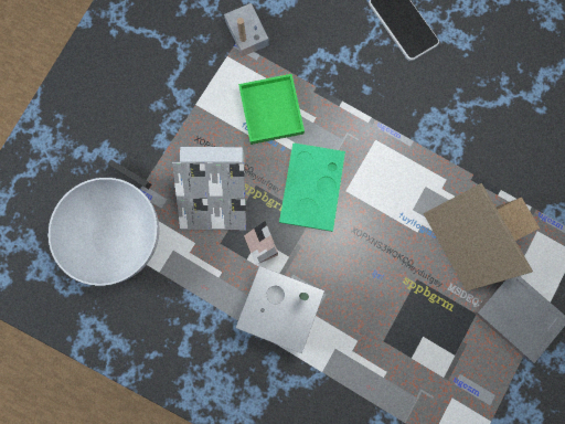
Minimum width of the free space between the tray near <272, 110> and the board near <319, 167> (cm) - 1.4 cm
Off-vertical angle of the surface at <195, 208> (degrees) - 51 deg
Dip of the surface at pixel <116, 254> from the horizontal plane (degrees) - 0 deg
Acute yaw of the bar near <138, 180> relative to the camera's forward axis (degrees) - 60 deg
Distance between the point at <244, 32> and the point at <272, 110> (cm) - 14.0 cm
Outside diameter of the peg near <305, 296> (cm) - 1.1 cm
